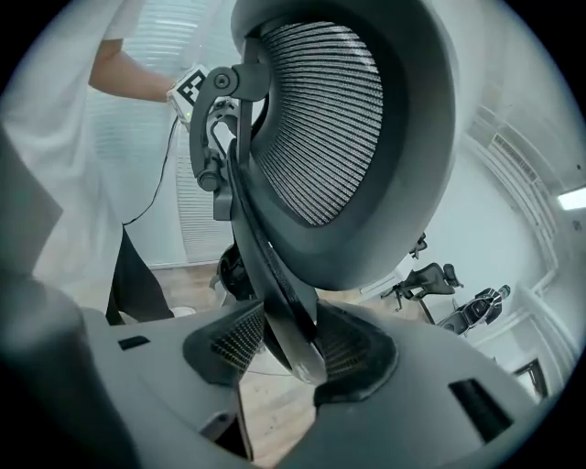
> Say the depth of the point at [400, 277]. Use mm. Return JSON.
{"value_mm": 885}
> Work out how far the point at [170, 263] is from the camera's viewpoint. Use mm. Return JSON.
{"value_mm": 842}
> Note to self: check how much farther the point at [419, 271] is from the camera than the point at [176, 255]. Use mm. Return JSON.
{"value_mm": 577}
